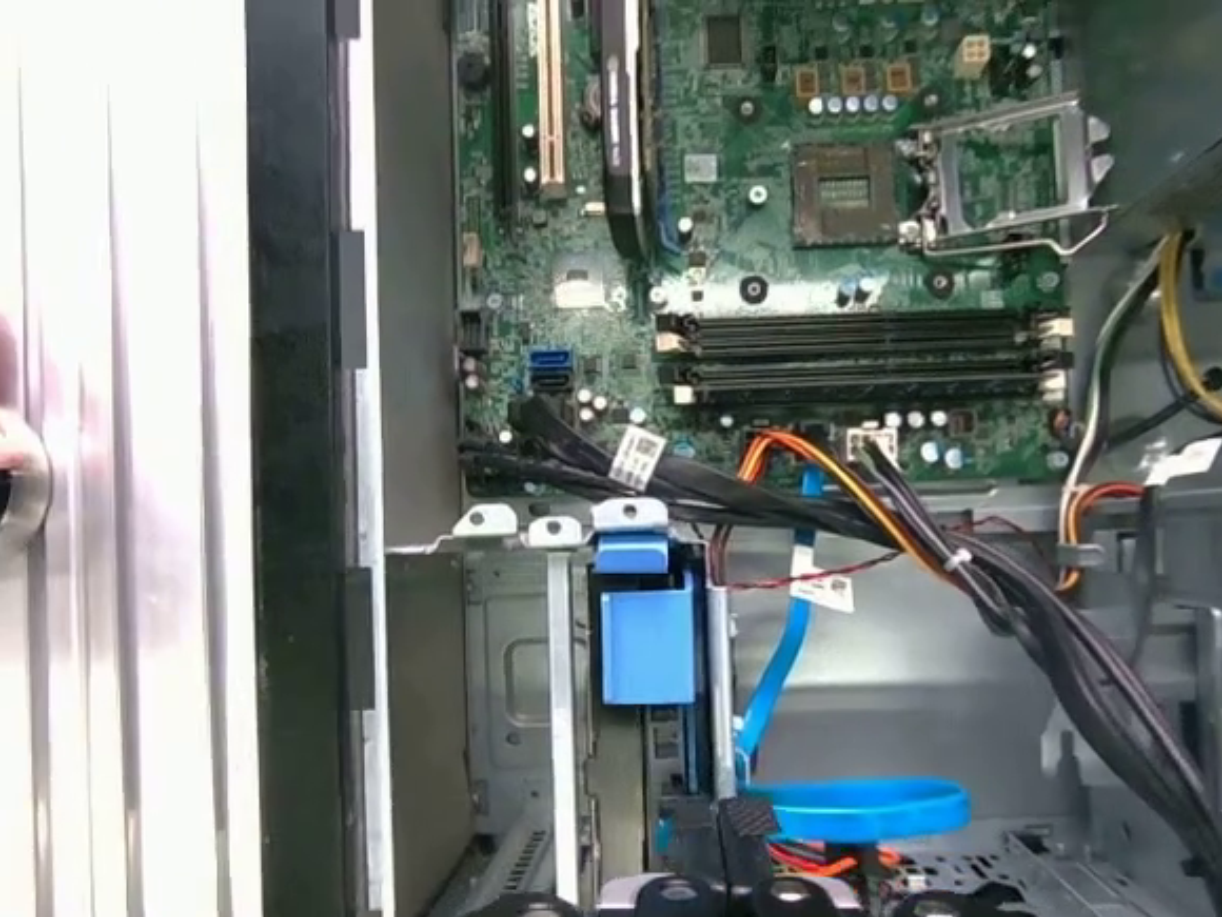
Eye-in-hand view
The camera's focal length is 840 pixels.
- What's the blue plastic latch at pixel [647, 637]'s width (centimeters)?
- 2.2 centimeters
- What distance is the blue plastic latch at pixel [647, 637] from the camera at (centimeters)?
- 19.5 centimeters
